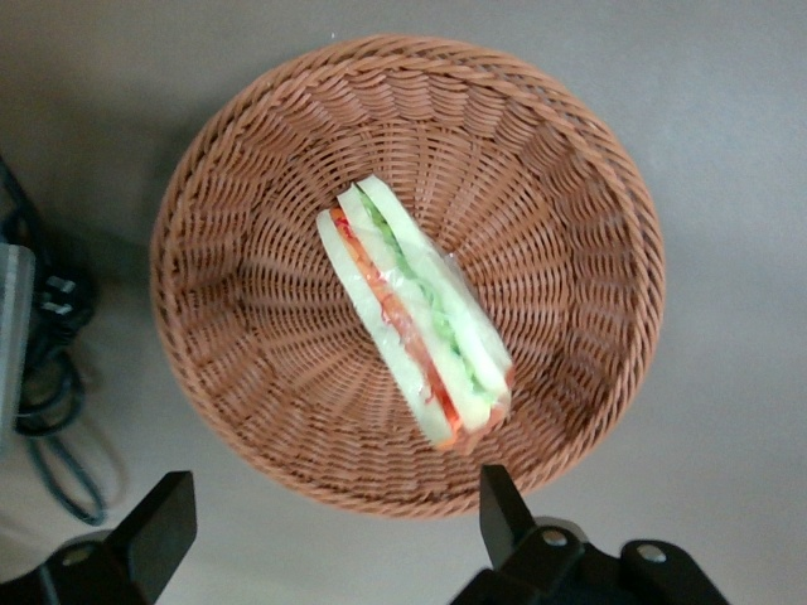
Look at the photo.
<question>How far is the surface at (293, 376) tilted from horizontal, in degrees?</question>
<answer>5°.</answer>
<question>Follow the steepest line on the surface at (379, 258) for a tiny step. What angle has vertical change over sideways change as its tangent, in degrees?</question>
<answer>46°.</answer>
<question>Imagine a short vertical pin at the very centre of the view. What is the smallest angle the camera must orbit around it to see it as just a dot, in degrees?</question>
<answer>20°.</answer>
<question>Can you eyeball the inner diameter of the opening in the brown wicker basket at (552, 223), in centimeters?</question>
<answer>27.4 centimeters.</answer>
